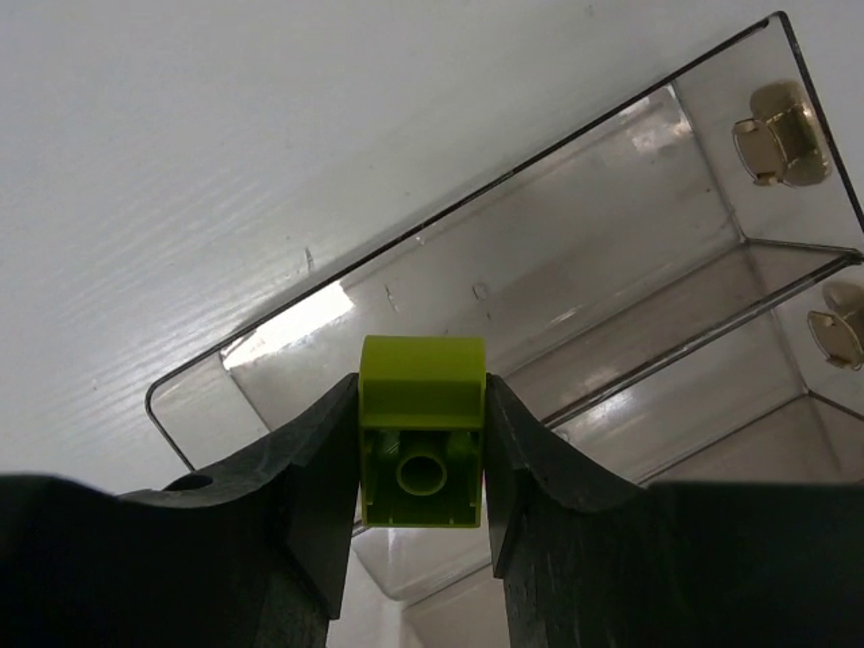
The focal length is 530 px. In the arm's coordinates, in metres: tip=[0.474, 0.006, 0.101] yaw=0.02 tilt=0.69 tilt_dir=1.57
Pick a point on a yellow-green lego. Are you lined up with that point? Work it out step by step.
Yellow-green lego: pixel (421, 429)
Going straight down, the gripper lands at: (423, 388)
Offset right in the picture ~ 0.000 m
Offset up in the picture ~ -0.004 m
Picture right, in the arm's axes = (cos(yaw), sin(yaw)) = (cos(0.02), sin(0.02)) = (1.000, 0.020)
Picture up, in the arm's axes = (-sin(yaw), cos(yaw)) = (-0.020, 1.000)
Move = offset right * picture right + offset up * picture up = 0.000 * (1.000, 0.020) + (-0.004) * (-0.020, 1.000) = (0.000, -0.004) m
Goal = tip + move = (0.474, 0.006) + (0.000, -0.004) = (0.474, 0.002) m
Distance to move = sqrt(0.000**2 + (-0.004)**2) = 0.004 m
Lined up (within 0.02 m)? 0.004 < 0.02, so yes
